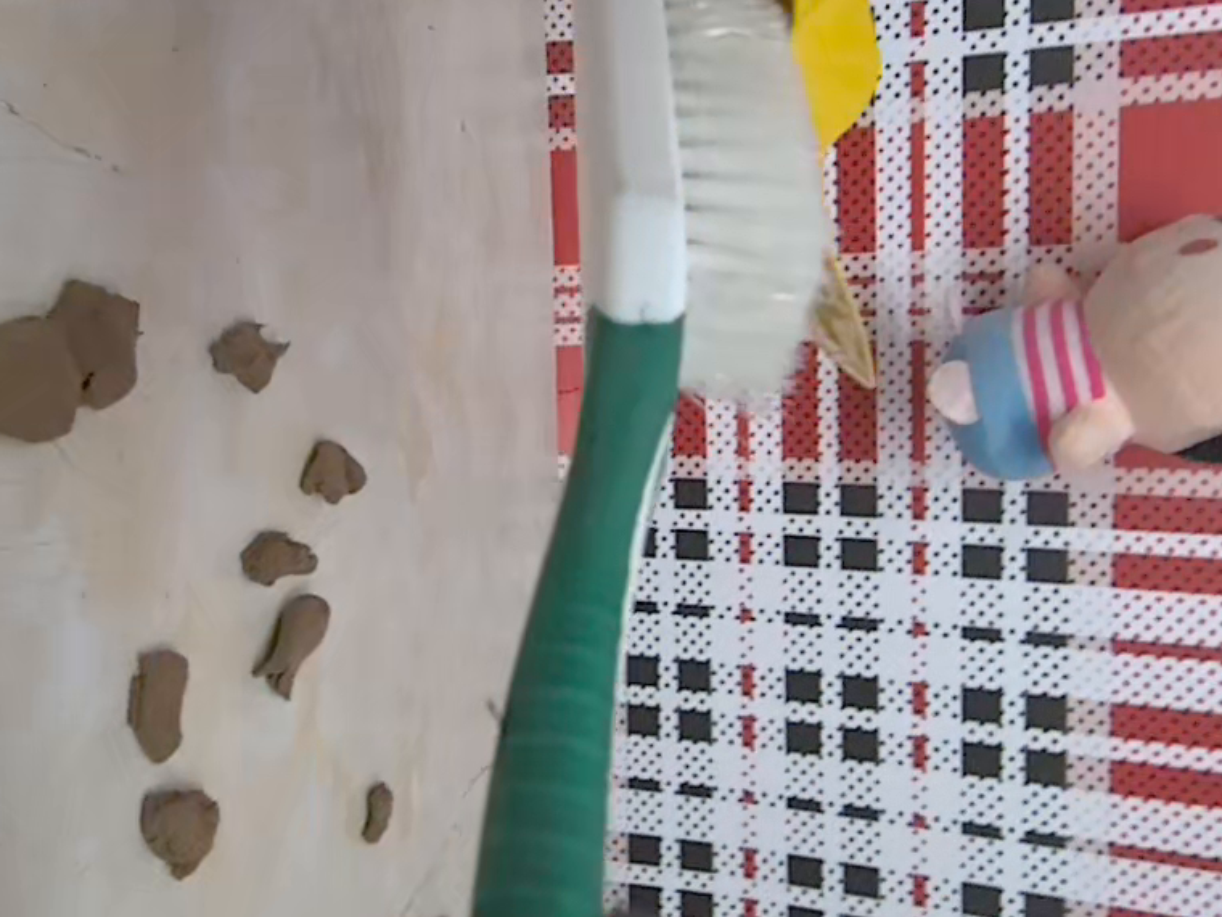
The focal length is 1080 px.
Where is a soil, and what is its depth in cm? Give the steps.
Position in the image: (15, 375)
Endpoints: (20, 319), (20, 439)
Span in pixels = 439 - 319 = 120 px
True span: about 2.4 cm
Depth = focal length * true span / span in pixels = 1080 * 2.4 / 120 = 21.6 cm
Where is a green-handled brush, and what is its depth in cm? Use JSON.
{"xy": [700, 166], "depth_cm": 12.6}
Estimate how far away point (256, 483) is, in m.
0.33
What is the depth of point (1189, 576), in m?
0.58
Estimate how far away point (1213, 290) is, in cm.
46.4
